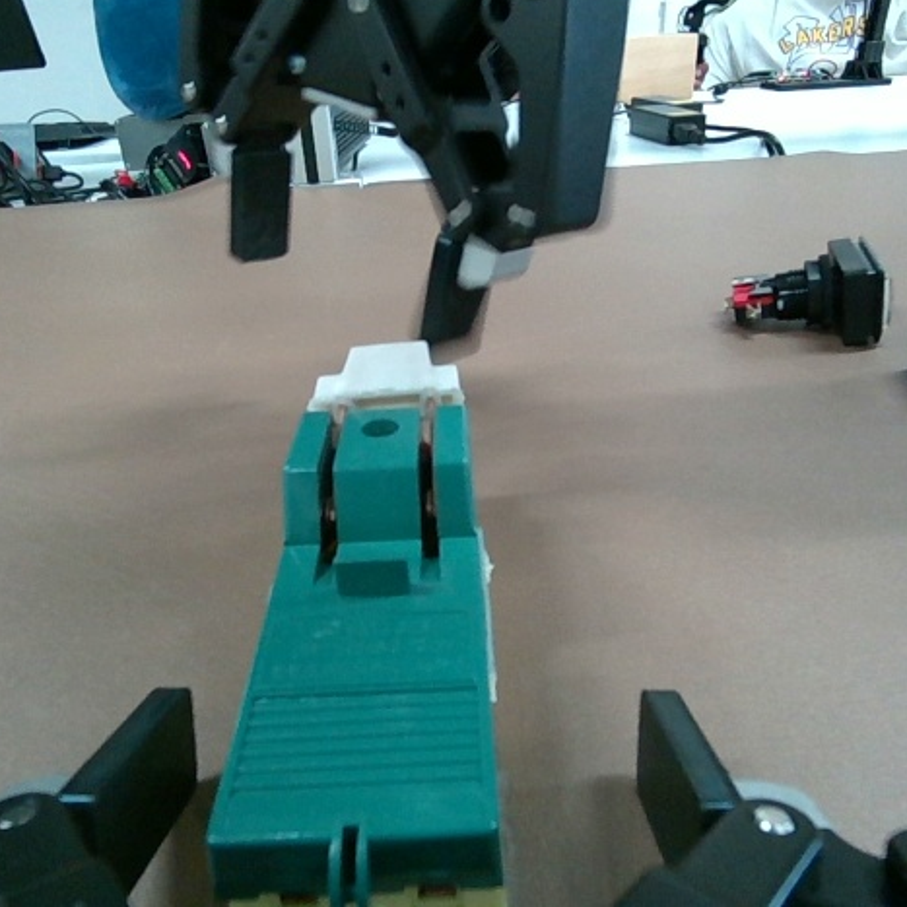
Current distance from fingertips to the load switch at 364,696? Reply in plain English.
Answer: Straight-line range from the fingertips to the load switch at 364,696: 42 millimetres.
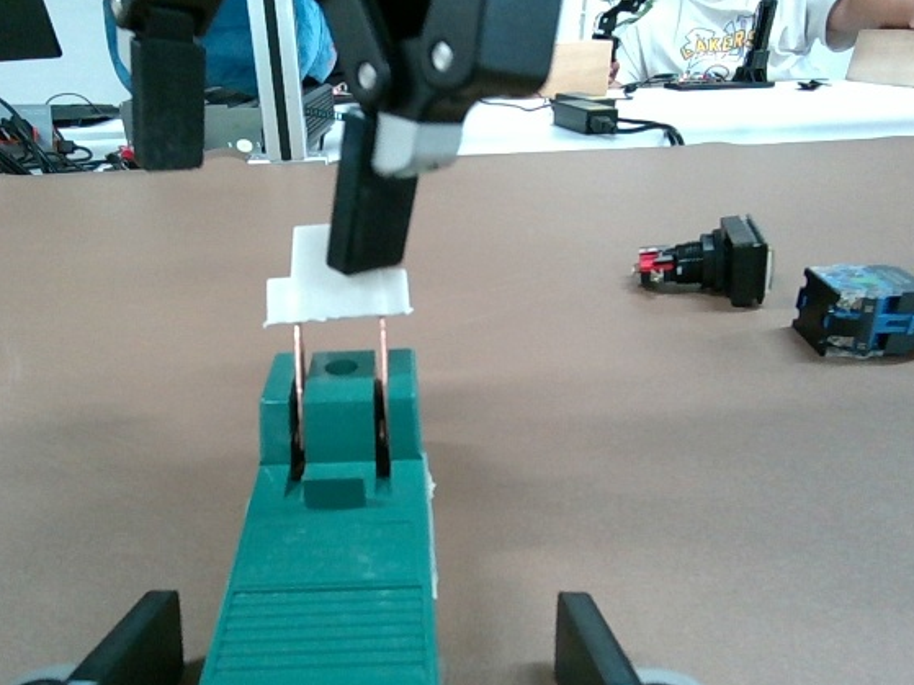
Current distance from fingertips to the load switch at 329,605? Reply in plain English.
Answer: Straight-line range from the fingertips to the load switch at 329,605: 44 millimetres.
